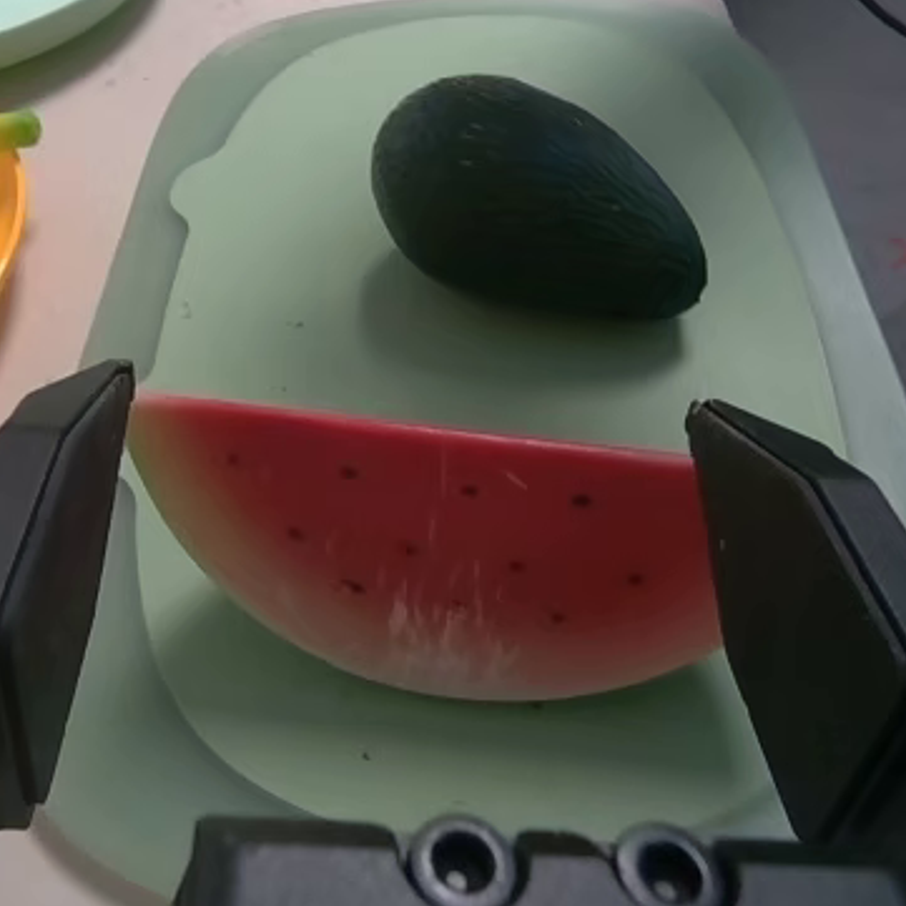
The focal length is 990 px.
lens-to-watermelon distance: 16.6 centimetres
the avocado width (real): 4.9 centimetres
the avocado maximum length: 8.7 centimetres
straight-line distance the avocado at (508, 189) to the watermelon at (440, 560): 9.7 centimetres
